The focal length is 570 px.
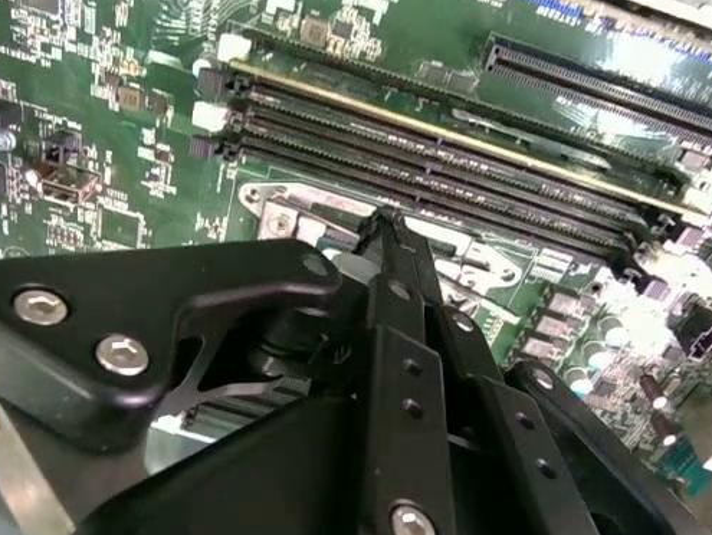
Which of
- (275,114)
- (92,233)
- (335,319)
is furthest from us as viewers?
(92,233)

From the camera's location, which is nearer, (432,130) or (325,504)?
(325,504)

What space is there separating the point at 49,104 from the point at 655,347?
236mm

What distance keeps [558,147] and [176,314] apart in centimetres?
13.7

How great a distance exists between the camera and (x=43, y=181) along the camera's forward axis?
19.1cm

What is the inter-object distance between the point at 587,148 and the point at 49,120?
7.00 inches

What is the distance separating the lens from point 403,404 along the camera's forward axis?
0.085 meters

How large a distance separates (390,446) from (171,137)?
0.152 m

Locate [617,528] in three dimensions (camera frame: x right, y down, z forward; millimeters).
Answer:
(45, 45, 97)

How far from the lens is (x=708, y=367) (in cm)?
22.0

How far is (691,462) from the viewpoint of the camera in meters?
0.236

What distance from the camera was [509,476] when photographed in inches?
3.23

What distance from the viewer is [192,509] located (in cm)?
6.2

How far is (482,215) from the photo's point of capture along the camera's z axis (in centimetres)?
19.1

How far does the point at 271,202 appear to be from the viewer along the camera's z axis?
0.196m

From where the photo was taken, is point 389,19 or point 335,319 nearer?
point 335,319

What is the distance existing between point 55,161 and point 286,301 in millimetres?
130

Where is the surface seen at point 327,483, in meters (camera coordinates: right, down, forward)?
(-0.004, 0.029, 0.075)

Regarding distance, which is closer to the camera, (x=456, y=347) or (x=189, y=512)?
(x=189, y=512)

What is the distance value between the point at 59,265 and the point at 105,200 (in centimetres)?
13.7

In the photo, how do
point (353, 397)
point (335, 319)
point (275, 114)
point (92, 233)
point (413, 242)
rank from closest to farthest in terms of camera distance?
point (353, 397) < point (335, 319) < point (413, 242) < point (275, 114) < point (92, 233)

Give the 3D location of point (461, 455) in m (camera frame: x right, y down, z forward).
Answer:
(0.017, 0.031, 0.092)

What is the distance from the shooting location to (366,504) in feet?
0.211
